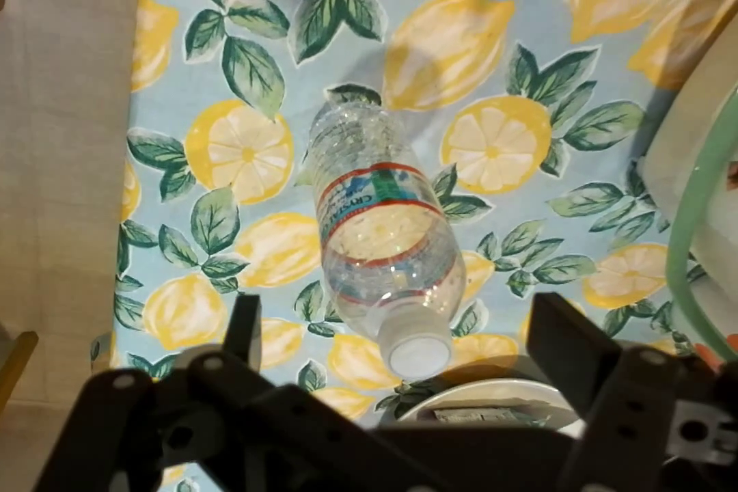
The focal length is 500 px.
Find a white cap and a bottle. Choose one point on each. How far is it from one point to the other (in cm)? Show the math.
White cap: at (414, 337), depth ~ 18.5 cm
Bottle: at (393, 265), depth ~ 20.4 cm
Difference in the image plane ~ 2.6 cm
Depth difference = 20.4 - 18.5 = 1.9 cm
Straight-line distance = sqrt(difference in the image plane**2 + depth difference**2) = sqrt(2.6**2 + 1.9**2) = 3.2 cm
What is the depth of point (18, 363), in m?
1.360
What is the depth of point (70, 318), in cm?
143.8
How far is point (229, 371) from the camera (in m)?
0.111
